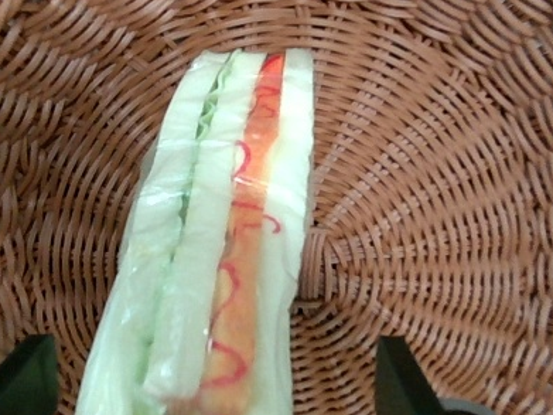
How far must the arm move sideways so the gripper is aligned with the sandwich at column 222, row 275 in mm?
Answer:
2 right
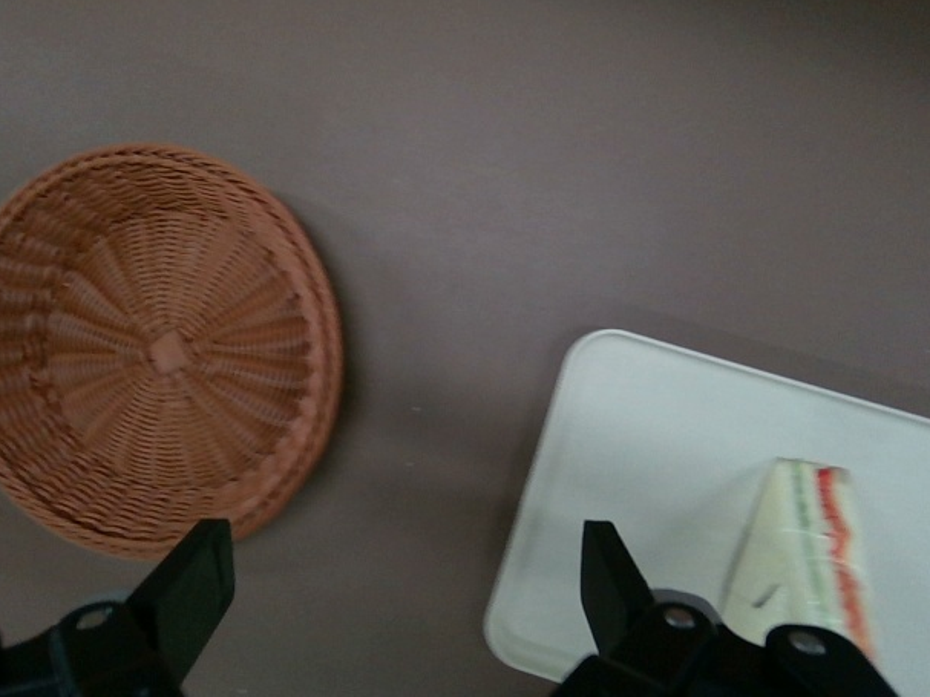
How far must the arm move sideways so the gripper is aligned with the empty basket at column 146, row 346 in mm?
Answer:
226 left
